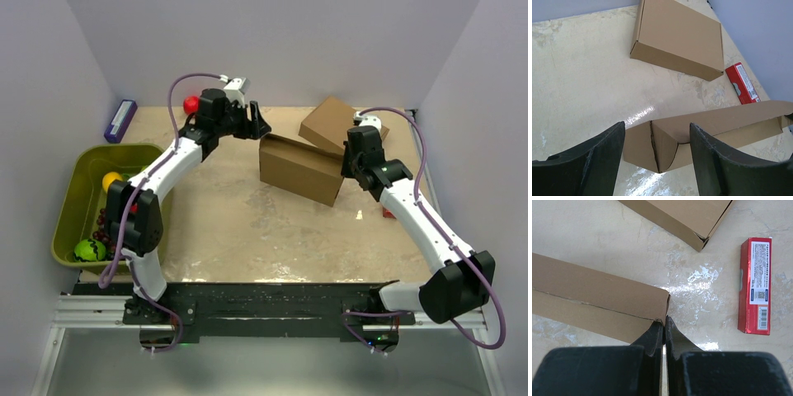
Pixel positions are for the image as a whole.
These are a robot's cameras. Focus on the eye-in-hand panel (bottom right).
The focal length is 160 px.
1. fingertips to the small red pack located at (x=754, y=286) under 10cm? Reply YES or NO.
NO
